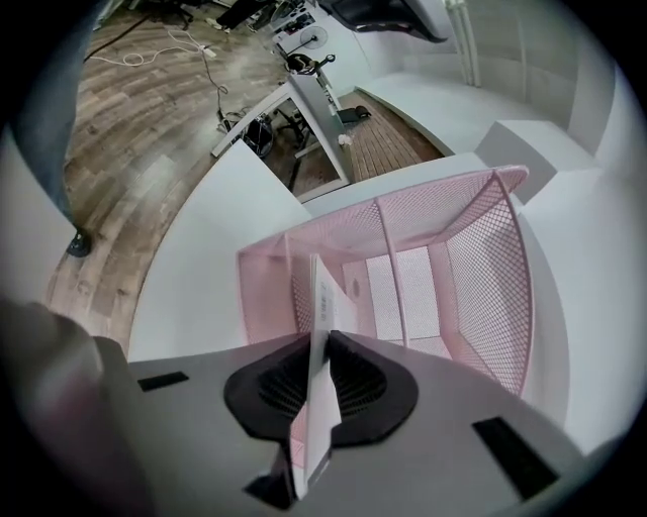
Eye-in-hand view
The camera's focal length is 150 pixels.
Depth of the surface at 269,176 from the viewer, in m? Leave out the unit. 0.245
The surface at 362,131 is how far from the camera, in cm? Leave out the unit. 149.6
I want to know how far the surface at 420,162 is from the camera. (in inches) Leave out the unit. 35.3
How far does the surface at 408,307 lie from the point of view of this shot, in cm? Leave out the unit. 34.4
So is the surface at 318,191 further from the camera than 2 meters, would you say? No.
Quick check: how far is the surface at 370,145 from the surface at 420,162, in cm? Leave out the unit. 60.5
